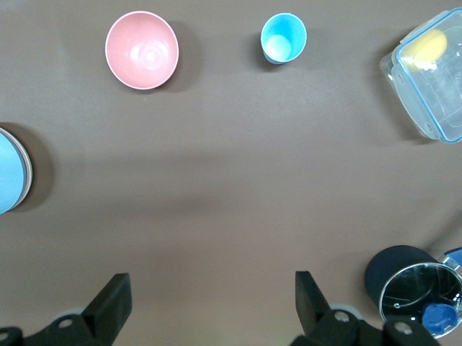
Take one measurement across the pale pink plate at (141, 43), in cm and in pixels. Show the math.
Real size ~ 13.3 cm
Opposite edges: (105, 50), (178, 50)
Size in pixels = 178 - 105 = 73 px
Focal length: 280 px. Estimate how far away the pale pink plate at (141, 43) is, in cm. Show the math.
Distance = focal length * real size / size in pixels = 280 * 13.3 / 73 = 51.0 cm
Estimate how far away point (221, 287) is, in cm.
65.3
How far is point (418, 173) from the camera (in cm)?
58.2
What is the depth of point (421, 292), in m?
0.579
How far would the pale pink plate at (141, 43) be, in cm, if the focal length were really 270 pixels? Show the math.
Distance = focal length * real size / size in pixels = 270 * 13.3 / 73 = 49.2 cm
